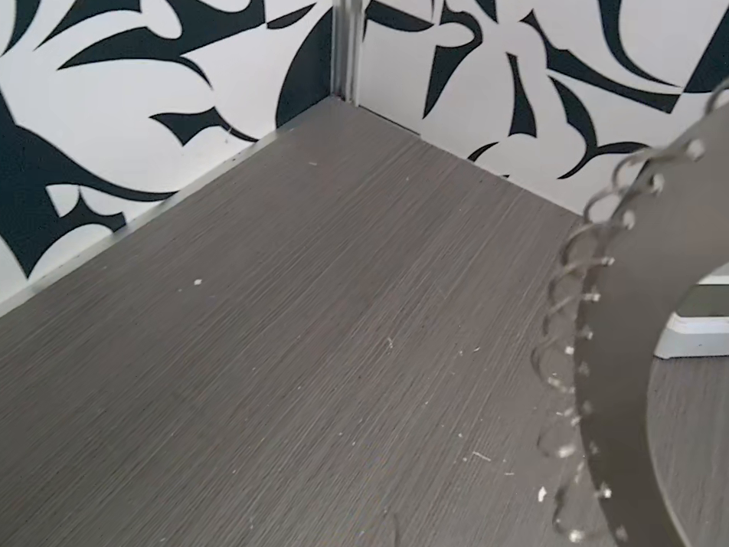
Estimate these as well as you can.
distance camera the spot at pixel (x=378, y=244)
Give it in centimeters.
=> It's roughly 61.2 centimeters from the lens.
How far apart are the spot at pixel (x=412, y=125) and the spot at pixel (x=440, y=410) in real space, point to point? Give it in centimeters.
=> I get 51.6 centimeters.
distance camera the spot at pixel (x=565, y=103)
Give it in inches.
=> Around 27.1 inches.
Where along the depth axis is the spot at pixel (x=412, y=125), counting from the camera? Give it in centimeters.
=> 85.2 centimeters.
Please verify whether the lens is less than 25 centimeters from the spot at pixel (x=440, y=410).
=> no
